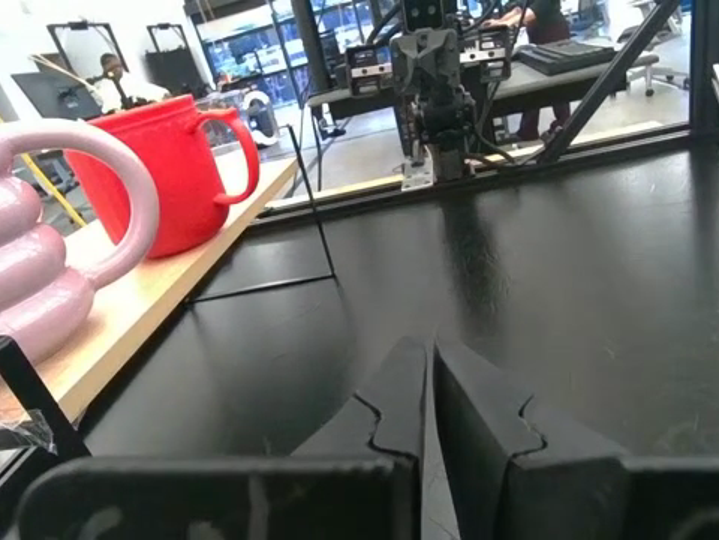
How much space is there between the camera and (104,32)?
4698 millimetres

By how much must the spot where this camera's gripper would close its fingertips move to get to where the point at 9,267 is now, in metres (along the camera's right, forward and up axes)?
(-0.164, 0.104, 0.021)

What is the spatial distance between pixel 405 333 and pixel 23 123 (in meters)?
0.31

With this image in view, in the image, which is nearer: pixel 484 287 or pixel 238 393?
pixel 238 393

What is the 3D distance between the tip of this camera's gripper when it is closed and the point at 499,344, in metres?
0.30

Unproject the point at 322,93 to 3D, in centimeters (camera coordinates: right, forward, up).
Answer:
(-9.3, 126.6, 45.6)

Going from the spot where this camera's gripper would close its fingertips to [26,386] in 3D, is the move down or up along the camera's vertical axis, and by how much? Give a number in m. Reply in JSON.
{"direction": "down", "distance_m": 0.022}

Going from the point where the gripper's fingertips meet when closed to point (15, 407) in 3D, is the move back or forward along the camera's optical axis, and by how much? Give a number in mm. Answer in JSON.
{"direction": "forward", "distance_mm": 88}

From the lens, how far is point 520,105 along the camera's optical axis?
1.09 m

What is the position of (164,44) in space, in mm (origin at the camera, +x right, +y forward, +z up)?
(-1933, 4901, 2236)

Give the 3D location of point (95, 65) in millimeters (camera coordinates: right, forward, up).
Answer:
(-2521, 4747, 1954)

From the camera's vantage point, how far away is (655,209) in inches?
20.35

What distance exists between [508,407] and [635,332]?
34.0 centimetres

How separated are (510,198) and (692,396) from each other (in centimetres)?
40.9

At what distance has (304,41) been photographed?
123.2cm

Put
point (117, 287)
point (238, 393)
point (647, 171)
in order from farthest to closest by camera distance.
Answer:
point (647, 171) > point (238, 393) > point (117, 287)

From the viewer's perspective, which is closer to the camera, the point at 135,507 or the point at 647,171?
the point at 135,507

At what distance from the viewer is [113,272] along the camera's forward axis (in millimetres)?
263

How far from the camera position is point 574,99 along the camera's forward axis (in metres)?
1.06

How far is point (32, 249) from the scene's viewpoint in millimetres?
222

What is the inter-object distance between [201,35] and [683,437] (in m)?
5.55

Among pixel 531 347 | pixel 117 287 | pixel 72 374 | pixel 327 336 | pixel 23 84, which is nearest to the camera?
pixel 72 374

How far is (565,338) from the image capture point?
14.56 inches

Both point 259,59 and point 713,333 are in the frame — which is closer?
point 713,333

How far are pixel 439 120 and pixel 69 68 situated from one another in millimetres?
5177

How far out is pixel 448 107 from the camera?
0.68 metres

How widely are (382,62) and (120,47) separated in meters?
5.25
